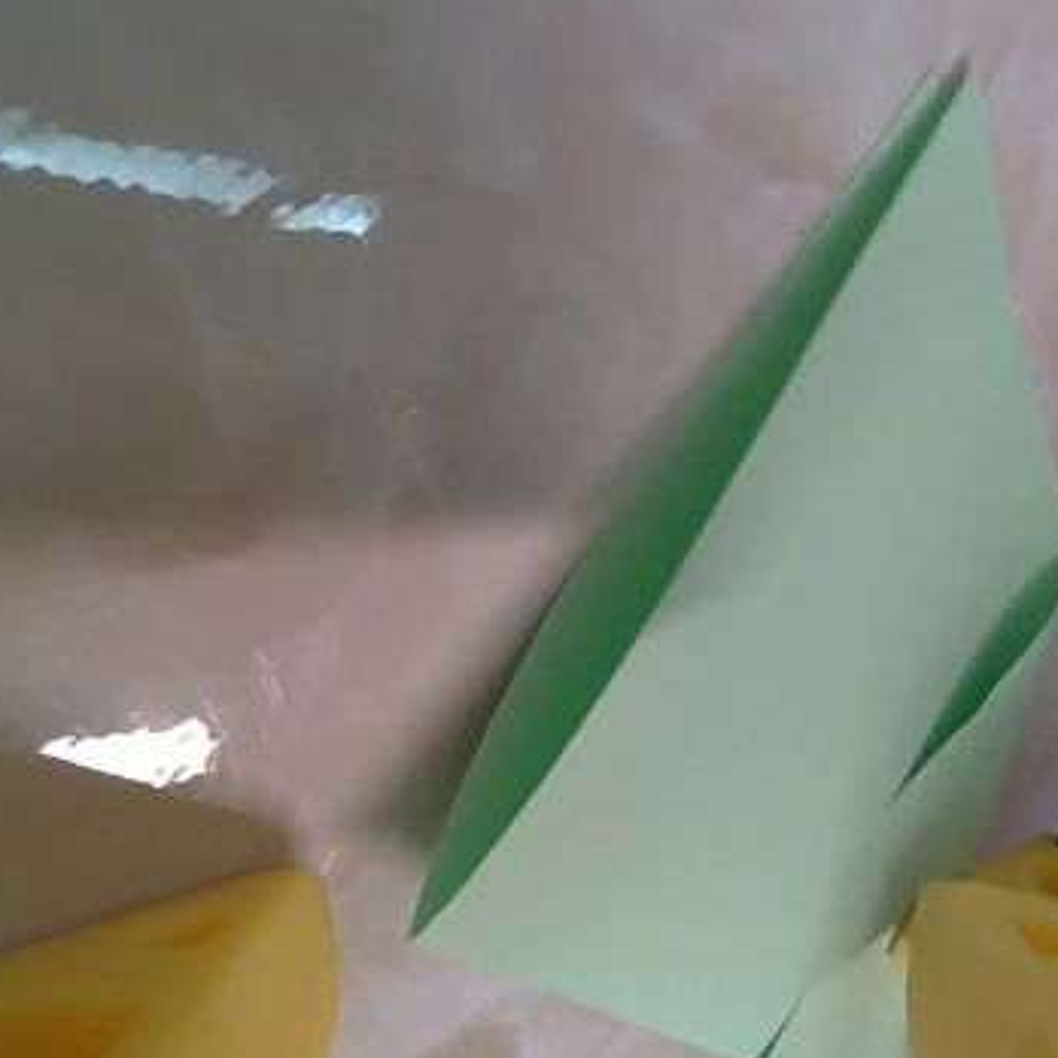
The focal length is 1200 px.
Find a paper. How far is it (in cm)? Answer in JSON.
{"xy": [807, 615], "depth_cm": 13.7}
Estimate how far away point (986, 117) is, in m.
0.126
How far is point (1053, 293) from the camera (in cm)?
15.7
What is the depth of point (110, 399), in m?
0.067
